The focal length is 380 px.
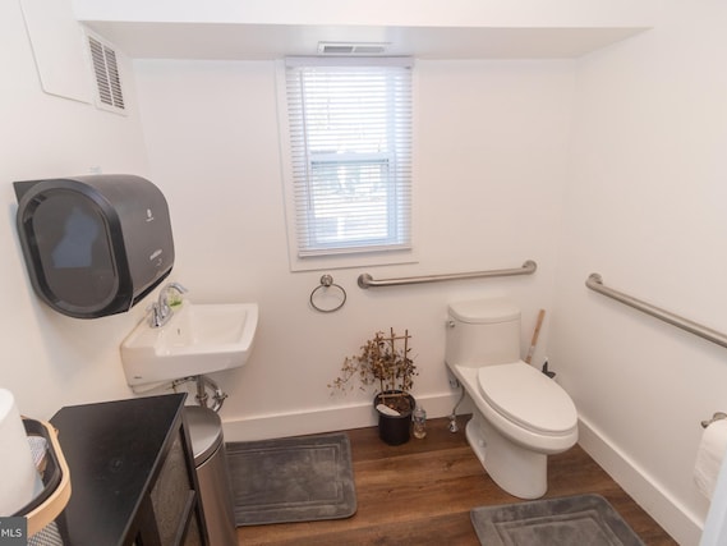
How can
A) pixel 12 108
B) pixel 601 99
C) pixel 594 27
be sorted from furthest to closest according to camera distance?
pixel 601 99 > pixel 594 27 > pixel 12 108

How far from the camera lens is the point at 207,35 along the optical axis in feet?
4.47

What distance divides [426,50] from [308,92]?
21.5 inches

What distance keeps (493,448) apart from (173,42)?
223 centimetres

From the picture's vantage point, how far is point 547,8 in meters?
1.44

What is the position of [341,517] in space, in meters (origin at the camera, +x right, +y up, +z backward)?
(-0.10, -1.06, -1.65)

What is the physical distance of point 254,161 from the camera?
5.71 ft

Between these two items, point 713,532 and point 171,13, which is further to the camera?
point 171,13

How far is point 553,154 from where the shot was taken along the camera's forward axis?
2.00 m

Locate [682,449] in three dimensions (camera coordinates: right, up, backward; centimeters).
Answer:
(124, -68, -153)

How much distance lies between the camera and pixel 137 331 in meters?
1.43

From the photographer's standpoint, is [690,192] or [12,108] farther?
[690,192]

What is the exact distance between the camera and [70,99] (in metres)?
1.11

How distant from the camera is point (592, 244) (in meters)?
1.91

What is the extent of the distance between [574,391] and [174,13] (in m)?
2.48

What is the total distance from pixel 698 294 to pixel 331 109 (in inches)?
64.2

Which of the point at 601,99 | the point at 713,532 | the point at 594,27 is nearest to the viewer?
the point at 713,532

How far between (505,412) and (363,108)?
59.1 inches

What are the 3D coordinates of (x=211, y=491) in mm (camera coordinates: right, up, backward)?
(-534, -763, -1303)

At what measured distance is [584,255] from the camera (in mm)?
1964

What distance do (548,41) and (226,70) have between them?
1.38 meters

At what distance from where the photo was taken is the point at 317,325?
6.59 ft

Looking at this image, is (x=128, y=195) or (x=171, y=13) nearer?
(x=128, y=195)
